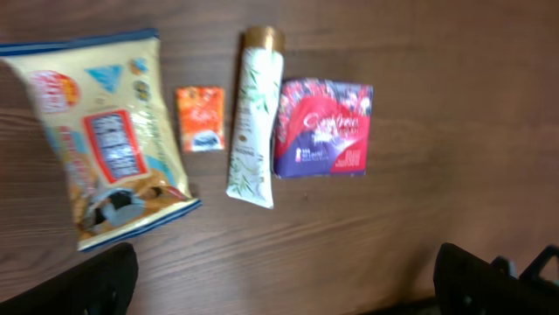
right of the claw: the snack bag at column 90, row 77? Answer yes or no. No
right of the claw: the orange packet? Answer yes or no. No
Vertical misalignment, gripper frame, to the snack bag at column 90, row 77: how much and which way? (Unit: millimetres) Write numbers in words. Up: twenty-two millimetres
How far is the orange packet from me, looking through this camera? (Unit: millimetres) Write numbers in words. Three hundred twenty-three millimetres
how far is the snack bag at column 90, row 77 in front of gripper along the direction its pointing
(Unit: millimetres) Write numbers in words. Two hundred thirteen millimetres
